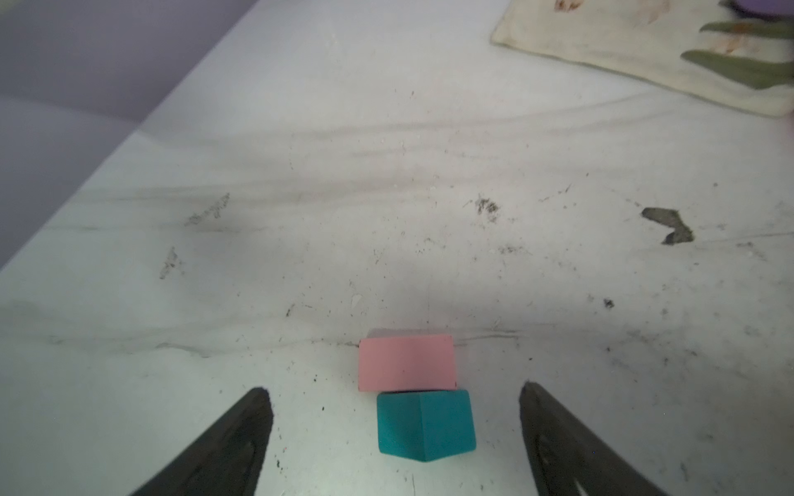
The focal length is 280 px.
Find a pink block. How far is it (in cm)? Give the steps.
Pixel: (406, 362)
Opposite edges: (359, 365), (454, 361)
Apparent size = √((454 − 359)² + (365 − 361)²) = 95 px
Real size ≈ 5.9 cm
Distance from the camera = focal length × real size / apparent size = 280 × 5.9 / 95 = 17.4 cm
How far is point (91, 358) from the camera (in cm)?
22.4
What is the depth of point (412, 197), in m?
0.236
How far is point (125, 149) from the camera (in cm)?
32.3
